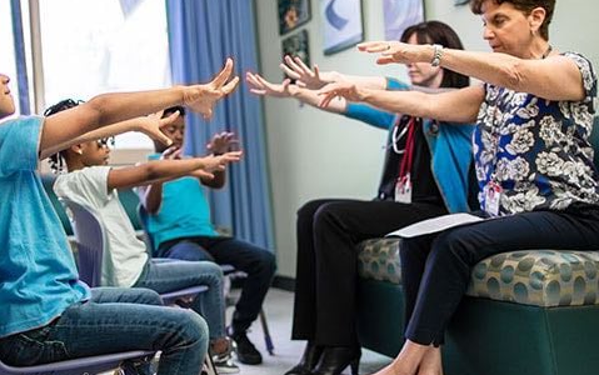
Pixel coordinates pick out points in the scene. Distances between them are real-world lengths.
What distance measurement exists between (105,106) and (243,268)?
4.91ft

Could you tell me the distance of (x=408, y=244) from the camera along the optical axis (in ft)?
5.94

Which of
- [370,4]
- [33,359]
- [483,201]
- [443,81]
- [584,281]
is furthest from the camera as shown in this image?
[370,4]

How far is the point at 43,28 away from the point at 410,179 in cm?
259

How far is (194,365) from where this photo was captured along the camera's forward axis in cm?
113

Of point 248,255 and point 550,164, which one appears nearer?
point 550,164

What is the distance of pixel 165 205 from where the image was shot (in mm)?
2559

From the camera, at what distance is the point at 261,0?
417cm

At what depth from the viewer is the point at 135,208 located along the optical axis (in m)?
3.38

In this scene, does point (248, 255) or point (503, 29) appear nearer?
point (503, 29)

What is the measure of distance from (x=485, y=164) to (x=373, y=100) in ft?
1.28

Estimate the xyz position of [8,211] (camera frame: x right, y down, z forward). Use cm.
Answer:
(-51, 4, 108)

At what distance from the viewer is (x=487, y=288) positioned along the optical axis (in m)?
1.62

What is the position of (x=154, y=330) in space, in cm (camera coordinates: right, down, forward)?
(-26, 25, 110)

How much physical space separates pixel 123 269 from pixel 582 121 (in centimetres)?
132

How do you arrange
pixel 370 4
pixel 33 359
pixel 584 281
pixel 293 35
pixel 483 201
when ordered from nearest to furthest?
1. pixel 33 359
2. pixel 584 281
3. pixel 483 201
4. pixel 370 4
5. pixel 293 35

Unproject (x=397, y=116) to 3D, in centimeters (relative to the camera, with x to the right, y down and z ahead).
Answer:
(36, -26, 238)

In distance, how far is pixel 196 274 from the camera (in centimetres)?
198

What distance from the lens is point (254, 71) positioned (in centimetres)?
416

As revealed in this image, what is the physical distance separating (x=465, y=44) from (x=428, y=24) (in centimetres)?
46

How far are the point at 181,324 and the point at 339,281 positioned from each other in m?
1.01

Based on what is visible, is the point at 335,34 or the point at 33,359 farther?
the point at 335,34

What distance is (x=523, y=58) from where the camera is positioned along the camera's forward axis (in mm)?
1794
